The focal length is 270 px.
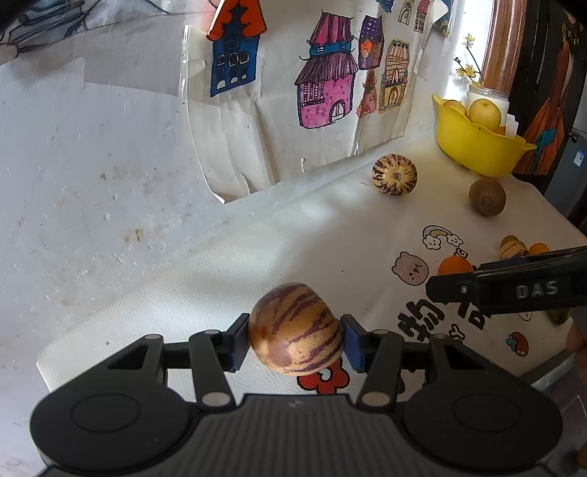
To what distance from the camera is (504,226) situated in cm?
29.7

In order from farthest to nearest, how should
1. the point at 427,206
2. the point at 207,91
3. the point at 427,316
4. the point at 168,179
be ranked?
1. the point at 427,206
2. the point at 427,316
3. the point at 168,179
4. the point at 207,91

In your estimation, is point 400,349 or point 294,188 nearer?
point 400,349

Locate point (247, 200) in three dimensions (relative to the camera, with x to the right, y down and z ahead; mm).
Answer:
(-42, -47, 228)

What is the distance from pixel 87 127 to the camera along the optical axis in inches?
4.00

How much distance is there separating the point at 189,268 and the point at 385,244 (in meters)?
0.170

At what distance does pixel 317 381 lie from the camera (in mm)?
150

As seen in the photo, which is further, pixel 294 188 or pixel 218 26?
pixel 294 188

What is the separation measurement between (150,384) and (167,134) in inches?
5.65

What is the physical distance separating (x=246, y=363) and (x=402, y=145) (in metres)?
0.419

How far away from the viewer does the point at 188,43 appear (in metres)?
0.113

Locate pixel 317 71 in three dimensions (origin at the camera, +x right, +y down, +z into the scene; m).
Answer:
(0.018, -0.155, 0.191)

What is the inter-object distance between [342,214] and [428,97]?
0.350m

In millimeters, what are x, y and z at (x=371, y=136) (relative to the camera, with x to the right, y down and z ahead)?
(93, -148, 308)

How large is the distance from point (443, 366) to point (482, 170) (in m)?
0.455

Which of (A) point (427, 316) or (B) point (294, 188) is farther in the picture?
(B) point (294, 188)

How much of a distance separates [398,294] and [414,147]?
0.340 m

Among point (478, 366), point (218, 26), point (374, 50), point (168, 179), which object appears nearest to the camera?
point (478, 366)

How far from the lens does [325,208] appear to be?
268 mm

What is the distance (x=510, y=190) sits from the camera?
1.263 feet

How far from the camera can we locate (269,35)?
14.1 centimetres

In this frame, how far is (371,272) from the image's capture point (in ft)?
0.710

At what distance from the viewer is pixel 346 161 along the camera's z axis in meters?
0.304
